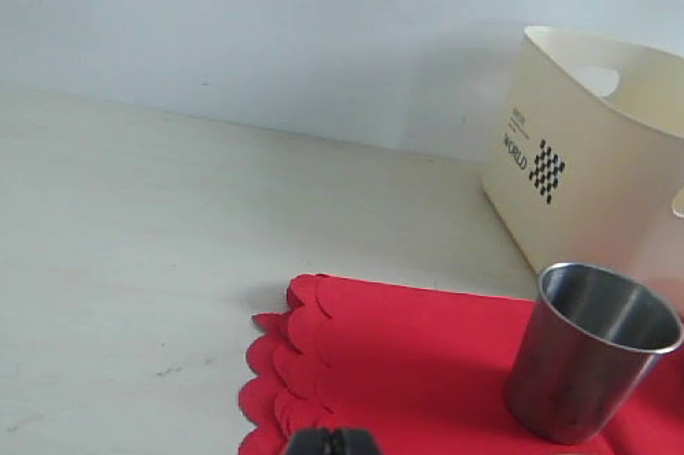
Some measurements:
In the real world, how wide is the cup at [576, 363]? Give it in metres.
The physical width of the cup at [576, 363] comes out to 0.065 metres.

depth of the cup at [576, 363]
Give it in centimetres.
The range from the camera to the cup at [576, 363] is 33.7 centimetres.

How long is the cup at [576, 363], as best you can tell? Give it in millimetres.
Measured along its longest side, the cup at [576, 363] is about 96 millimetres.

